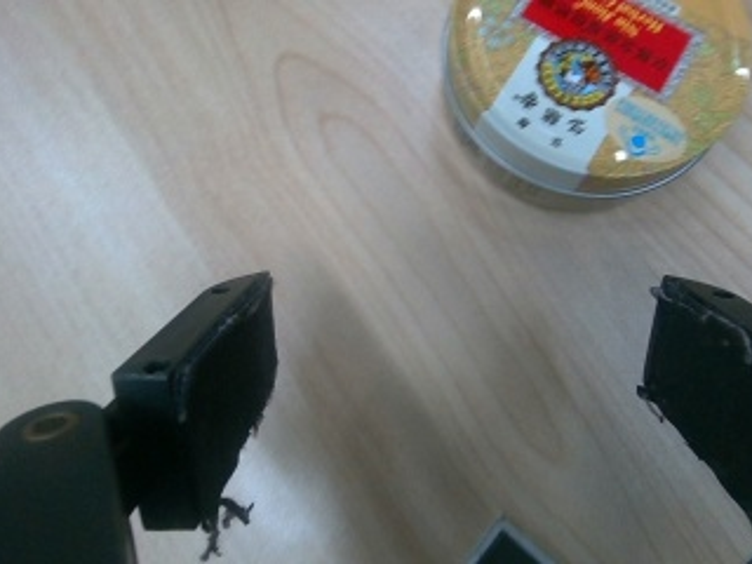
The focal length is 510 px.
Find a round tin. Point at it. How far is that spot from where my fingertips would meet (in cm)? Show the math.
Where the fingertips would meet: at (450, 311), depth ≈ 11.2 cm
Round tin: at (595, 85), depth ≈ 11.4 cm
Forward = object depth − fingertip depth = 11.4 − 11.2 = 0.2 cm
Right of the fingertips ≈ 3.3 cm
Down from the fingertips ≈ -5.0 cm
Distance = √(forward² + right² + down²) = √(0.2² + 3.3² + (-5.0)²) = 6.0 cm
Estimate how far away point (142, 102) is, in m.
0.134
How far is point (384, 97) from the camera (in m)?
0.137
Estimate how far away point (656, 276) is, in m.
0.130
